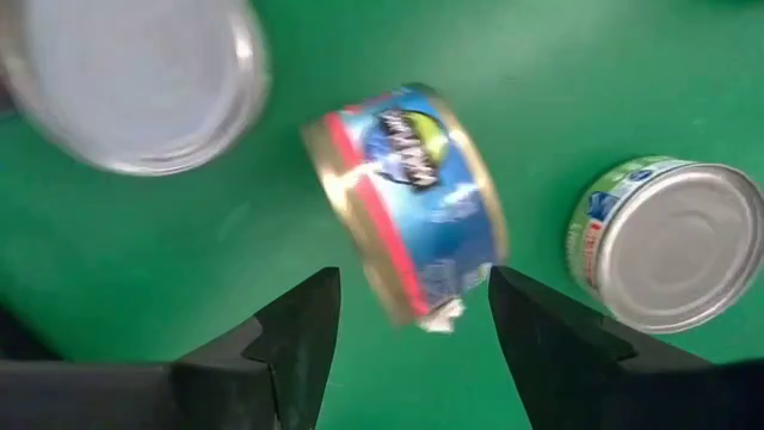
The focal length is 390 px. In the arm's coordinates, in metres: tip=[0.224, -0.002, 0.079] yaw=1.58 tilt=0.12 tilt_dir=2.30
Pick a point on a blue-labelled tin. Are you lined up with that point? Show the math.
Blue-labelled tin: pixel (406, 204)
Going straight down, the gripper lands at: (420, 285)
Offset right in the image ≈ -0.006 m
Offset up in the image ≈ 0.024 m
Image right, in the arm's axes = (cos(yaw), sin(yaw)) = (cos(1.58), sin(1.58)) = (-0.009, 1.000)
Image up, in the arm's axes = (-sin(yaw), cos(yaw)) = (-1.000, -0.009)
Move = offset right × image right + offset up × image up = -0.006 × (-0.009, 1.000) + 0.024 × (-1.000, -0.009) = (-0.024, -0.006) m
Goal = tip + move = (0.224, -0.002) + (-0.024, -0.006) = (0.200, -0.008) m
Distance to move = √((-0.024)² + (-0.006)²) = 0.025 m
Lined up (within 0.02 m)? 0.025 ≥ 0.02, so no
